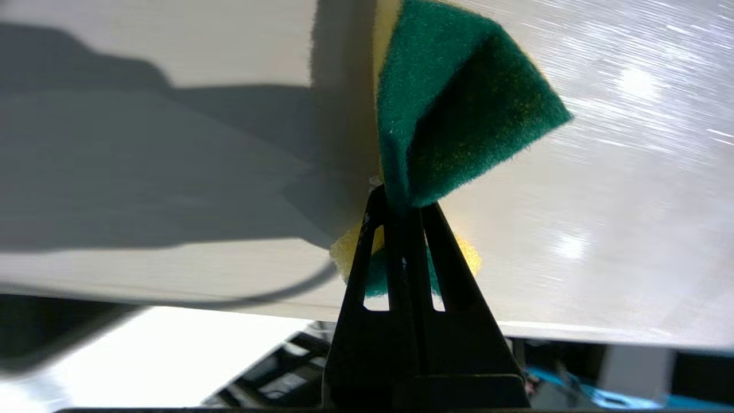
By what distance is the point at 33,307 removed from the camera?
0.690 ft

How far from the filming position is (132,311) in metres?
0.214
